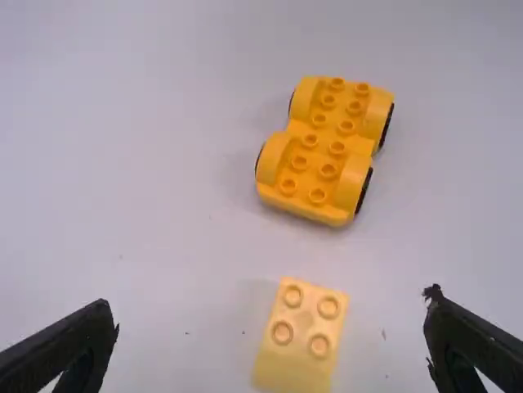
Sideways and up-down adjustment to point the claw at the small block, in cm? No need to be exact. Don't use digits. One centimetre to the right; three centimetres down.
